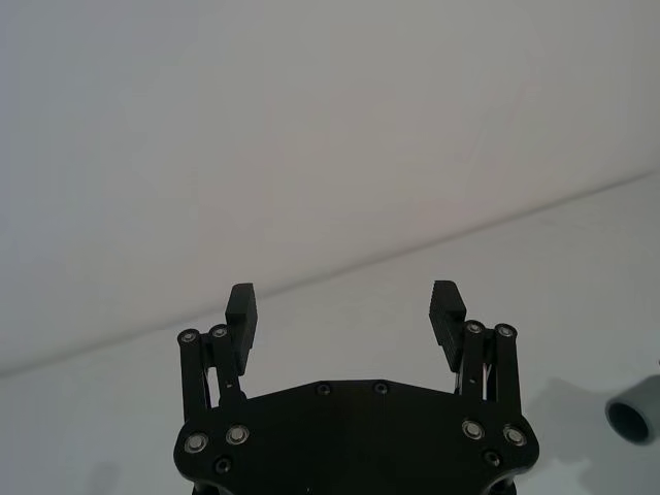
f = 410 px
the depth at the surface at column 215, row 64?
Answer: About 36.8 cm from the camera.
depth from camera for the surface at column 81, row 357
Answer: Maybe 47.2 cm.
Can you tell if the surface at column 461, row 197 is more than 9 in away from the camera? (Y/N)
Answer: Y
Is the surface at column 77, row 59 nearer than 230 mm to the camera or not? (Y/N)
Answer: N
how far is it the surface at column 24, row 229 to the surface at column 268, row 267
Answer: About 25.5 cm apart.
